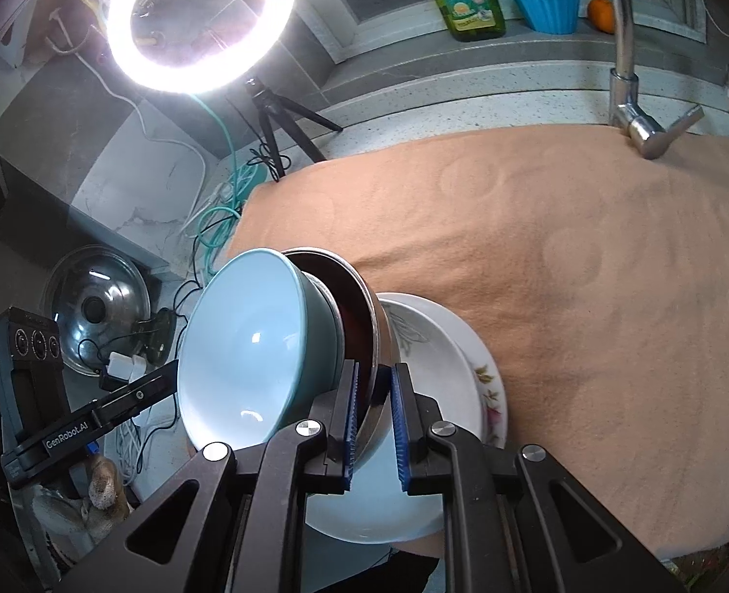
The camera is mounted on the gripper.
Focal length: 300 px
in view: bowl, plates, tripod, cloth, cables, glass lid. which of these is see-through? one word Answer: lid
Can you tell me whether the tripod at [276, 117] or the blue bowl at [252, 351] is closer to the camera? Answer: The blue bowl
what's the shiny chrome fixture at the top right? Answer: It's a faucet.
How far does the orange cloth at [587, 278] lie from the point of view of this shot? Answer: Approx. 7.4 inches
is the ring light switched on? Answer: Yes, it's on
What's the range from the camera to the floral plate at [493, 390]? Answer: Approx. 7.0 inches
